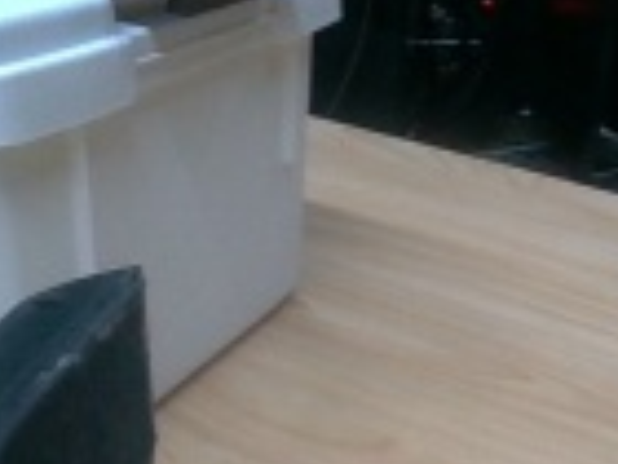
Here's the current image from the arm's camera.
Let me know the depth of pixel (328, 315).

15.2in

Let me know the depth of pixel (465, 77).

70.6in

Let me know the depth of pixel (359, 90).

66.0in

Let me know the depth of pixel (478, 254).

17.2in

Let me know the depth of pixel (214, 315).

13.5in

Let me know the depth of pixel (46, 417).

2.9in

